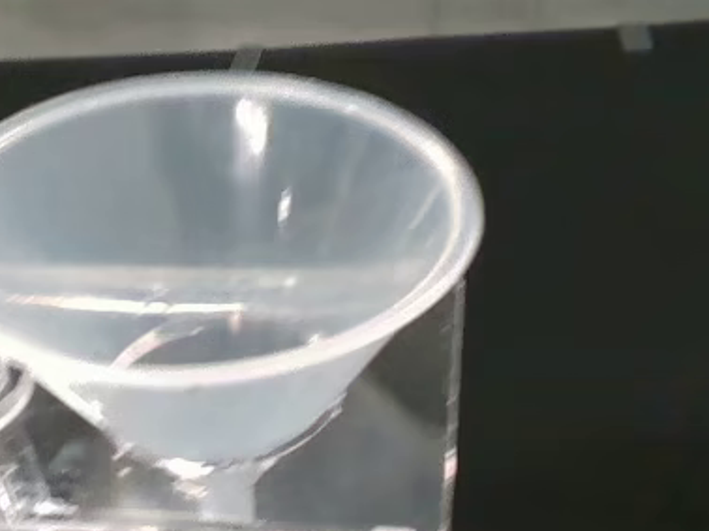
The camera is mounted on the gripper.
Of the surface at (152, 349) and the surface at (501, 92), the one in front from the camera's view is the surface at (152, 349).
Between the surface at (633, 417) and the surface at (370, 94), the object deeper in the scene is the surface at (370, 94).
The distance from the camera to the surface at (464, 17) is 108.1 centimetres.
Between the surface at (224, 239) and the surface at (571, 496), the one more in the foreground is the surface at (224, 239).
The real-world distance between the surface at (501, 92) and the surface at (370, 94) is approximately 8.2 centimetres.
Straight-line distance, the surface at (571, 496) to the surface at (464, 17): 72.1 centimetres.
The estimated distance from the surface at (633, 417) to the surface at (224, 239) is 28.3 centimetres.
